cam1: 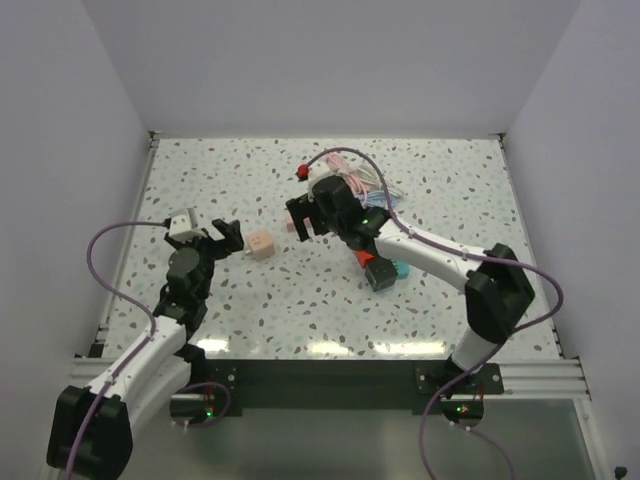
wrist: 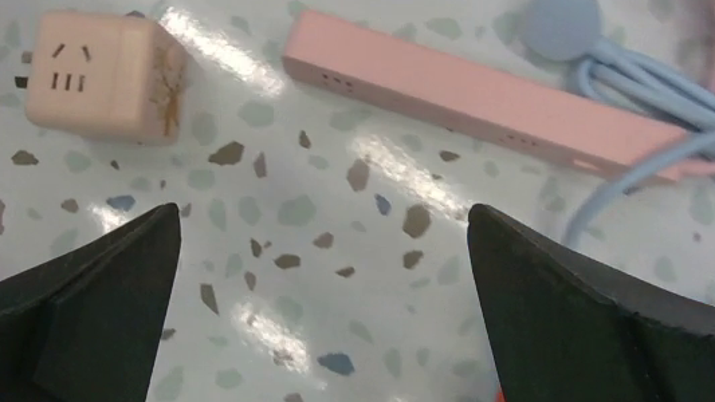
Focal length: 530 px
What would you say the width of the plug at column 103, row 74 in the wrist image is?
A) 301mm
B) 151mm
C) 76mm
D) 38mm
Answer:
C
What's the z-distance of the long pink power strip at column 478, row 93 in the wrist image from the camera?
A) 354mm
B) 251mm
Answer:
B
